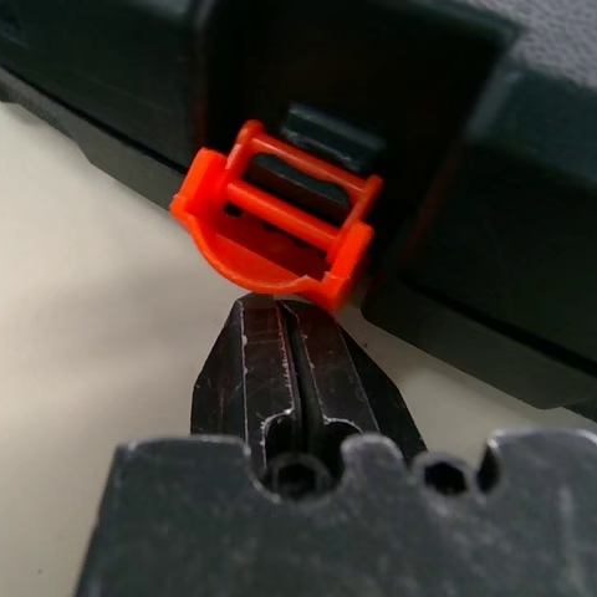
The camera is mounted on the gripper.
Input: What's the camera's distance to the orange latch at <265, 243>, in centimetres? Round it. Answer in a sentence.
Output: The orange latch at <265, 243> sits 8 centimetres from the camera.
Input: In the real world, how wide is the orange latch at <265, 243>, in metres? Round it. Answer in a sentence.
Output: The orange latch at <265, 243> measures 0.03 metres across.
